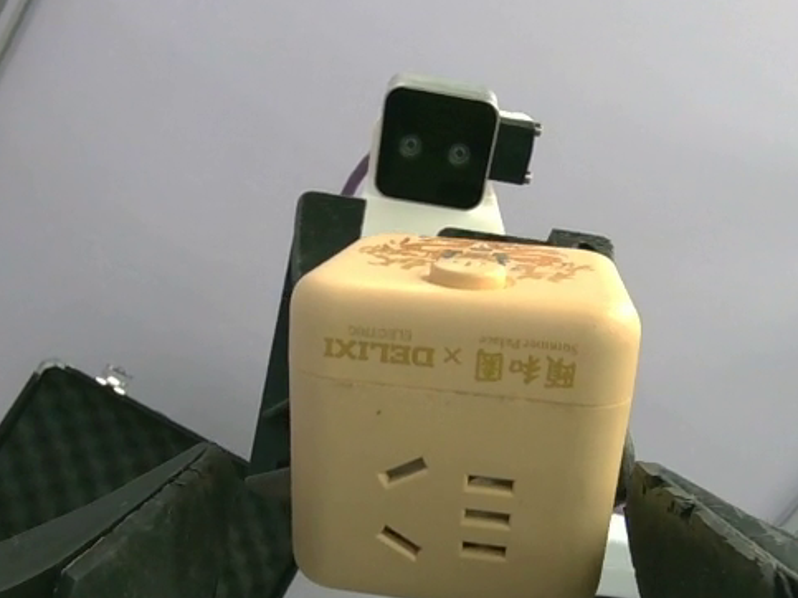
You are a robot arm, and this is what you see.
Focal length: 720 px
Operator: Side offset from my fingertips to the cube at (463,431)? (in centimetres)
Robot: 0.6 to the right
